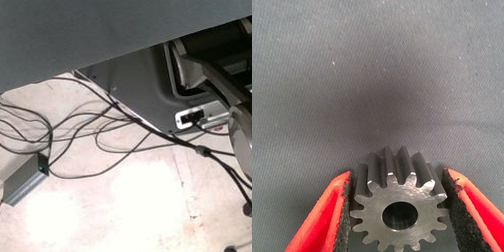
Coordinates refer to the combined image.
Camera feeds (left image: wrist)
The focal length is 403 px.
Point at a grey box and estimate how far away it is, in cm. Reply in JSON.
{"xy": [23, 182], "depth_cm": 143.8}
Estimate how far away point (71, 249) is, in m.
1.80
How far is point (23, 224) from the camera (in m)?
1.67
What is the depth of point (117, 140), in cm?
143.7
